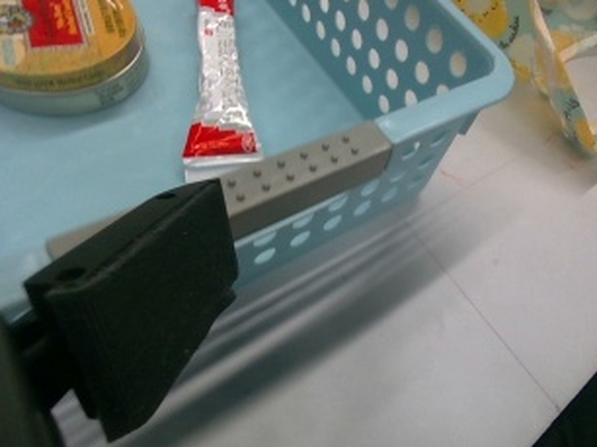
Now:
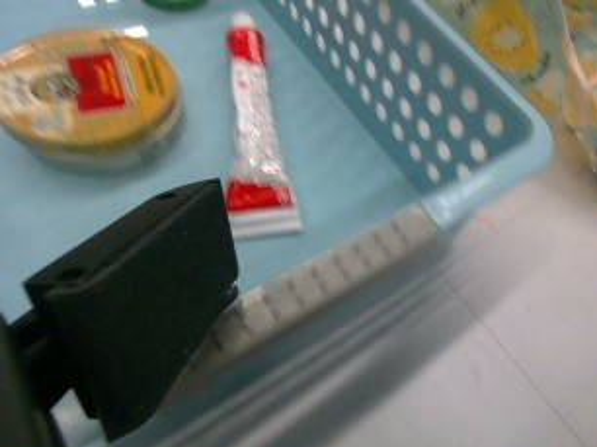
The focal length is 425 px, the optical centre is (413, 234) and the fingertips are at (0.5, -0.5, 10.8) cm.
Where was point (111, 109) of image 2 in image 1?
[66, 44]
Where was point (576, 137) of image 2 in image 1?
[549, 104]
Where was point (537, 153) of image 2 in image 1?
[497, 84]
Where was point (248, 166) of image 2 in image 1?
[211, 111]
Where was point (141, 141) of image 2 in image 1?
[96, 78]
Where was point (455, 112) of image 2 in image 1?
[421, 56]
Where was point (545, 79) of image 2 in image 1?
[516, 43]
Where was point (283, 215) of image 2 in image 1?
[246, 160]
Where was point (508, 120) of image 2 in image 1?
[471, 58]
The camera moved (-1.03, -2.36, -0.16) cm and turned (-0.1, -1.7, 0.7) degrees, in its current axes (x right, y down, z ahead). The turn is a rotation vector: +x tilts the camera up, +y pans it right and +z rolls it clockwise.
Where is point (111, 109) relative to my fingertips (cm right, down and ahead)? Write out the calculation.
Match in image 1: (66, 44)
Lens distortion: small
With the camera's turn undone = (66, 44) rotated by (0.1, 1.7, -0.7) degrees = (84, 52)
Shift in y = 52 - 109 = -57 px
Pixels from centre = 52 - 234 = -182 px
Depth = (focal length * move down - pixels from centre * move ahead) / shift = (425 * (-2.36) - (-182) * (-0.16)) / (-57) = (-1003 - 29.12) / (-57) = -1032.12 / (-57) = 18.1 cm
Right of the camera: about -13.0 cm
Down from the camera: about -5.4 cm
Offset = (right, down, depth) - fingertips = (-13.0, -5.4, 18.1) - (0.5, -0.5, 10.8) = (-13.5, -4.9, 7.3) cm
Between the fingers? no
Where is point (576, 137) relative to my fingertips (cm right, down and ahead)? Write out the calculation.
Match in image 1: (549, 104)
Lens distortion: small
With the camera's turn undone = (549, 104) rotated by (0.1, 1.7, -0.7) degrees = (561, 100)
Shift in y = 100 - 137 = -37 px
Pixels from centre = 100 - 234 = -134 px
Depth = (focal length * move down - pixels from centre * move ahead) / shift = (425 * (-2.36) - (-134) * (-0.16)) / (-37) = (-1003 - 21.44) / (-37) = -1024.44 / (-37) = 27.7 cm
Right of the camera = (x - centre x) * depth / focal length = (576 - 413) * 27.7 / 425 = 10.6 cm
Down from the camera = (y - centre y) * depth / focal length = (137 - 234) * 27.7 / 425 = -6.3 cm
Offset = (right, down, depth) - fingertips = (10.6, -6.3, 27.7) - (0.5, -0.5, 10.8) = (10.1, -5.8, 16.9) cm
Between the fingers? no
